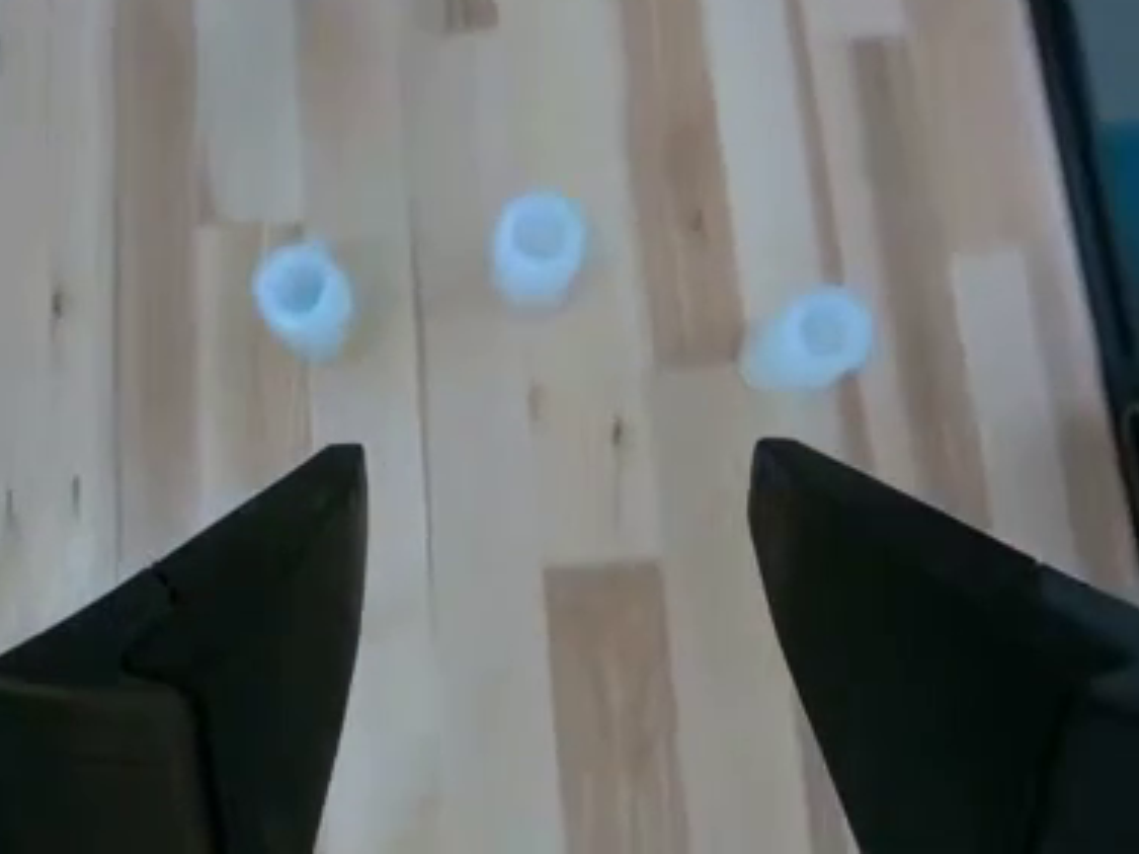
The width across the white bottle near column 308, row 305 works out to 3.2 cm.
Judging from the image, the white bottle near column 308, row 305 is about 4.5 cm long.
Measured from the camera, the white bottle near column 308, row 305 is 35.2 cm away.
